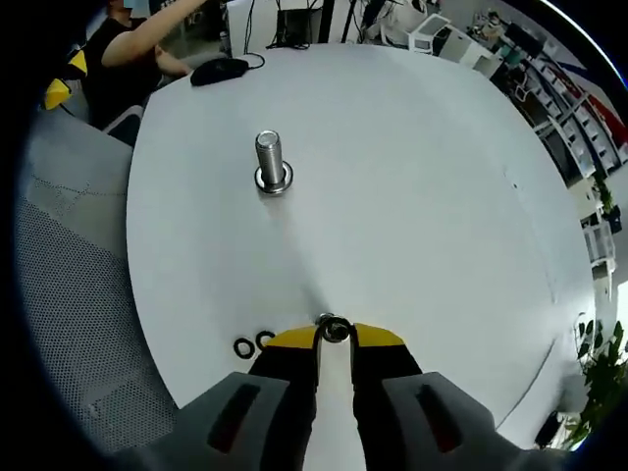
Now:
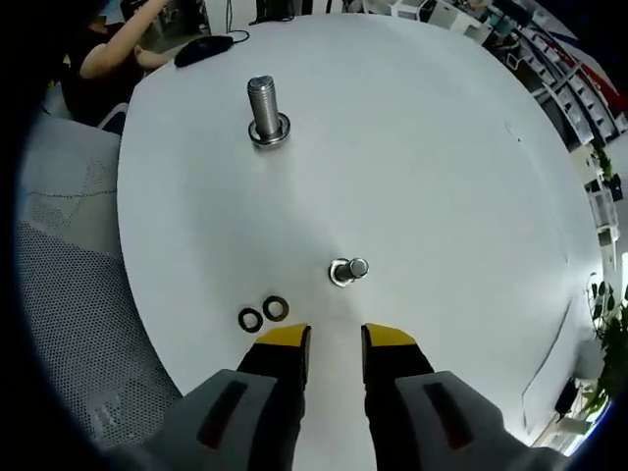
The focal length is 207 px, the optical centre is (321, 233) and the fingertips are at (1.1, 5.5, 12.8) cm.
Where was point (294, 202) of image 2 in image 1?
[292, 250]
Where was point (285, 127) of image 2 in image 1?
[288, 177]
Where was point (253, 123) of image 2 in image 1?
[259, 169]
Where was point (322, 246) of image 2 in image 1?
[314, 293]
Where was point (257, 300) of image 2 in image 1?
[251, 333]
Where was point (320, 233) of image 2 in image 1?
[314, 278]
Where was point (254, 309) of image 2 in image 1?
[248, 340]
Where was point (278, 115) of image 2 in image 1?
[282, 166]
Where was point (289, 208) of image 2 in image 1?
[287, 255]
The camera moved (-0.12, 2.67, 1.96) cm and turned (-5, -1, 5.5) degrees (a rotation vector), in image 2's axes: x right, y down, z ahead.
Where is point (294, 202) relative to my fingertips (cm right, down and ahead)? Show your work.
Match in image 1: (292, 250)
Lens distortion: small
Without the rotation = (292, 250) rotated by (5, 1, -5.5) degrees = (297, 234)
Shift in y = 234 − 202 = 32 px
Pixels from centre = 234 − 233 = 1 px
Depth = (focal length × move down − pixels from centre × move ahead) / shift = (207 × 2.67 − 1 × 1.96) / 32 = (552.69 − 1.96) / 32 = 550.73 / 32 = 17.2 cm
Right of the camera = (x − centre x) × depth / focal length = (294 − 321) × 17.2 / 207 = -2.2 cm
Down from the camera = (y − centre y) × depth / focal length = (202 − 233) × 17.2 / 207 = -2.6 cm
From the fingertips = (right, down, depth) − fingertips = (-2.2, -2.6, 17.2) − (1.1, 5.5, 12.8) = (-3.3, -8.1, 4.4) cm
If I closed now, would that point be between the fingertips? no
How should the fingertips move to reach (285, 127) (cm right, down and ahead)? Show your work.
Match in image 1: (288, 177)
Lens distortion: too large to triangulate
Estimated depth ≈ 15.7 cm
Right of the camera ≈ -3.1 cm
Down from the camera ≈ -9.1 cm
From the fingertips = (right, down, depth) − fingertips = (-3.1, -9.1, 15.7) − (1.1, 5.5, 12.8) = (-4.2, -14.6, 2.9) cm
If I closed now, would that point be between the fingertips? no
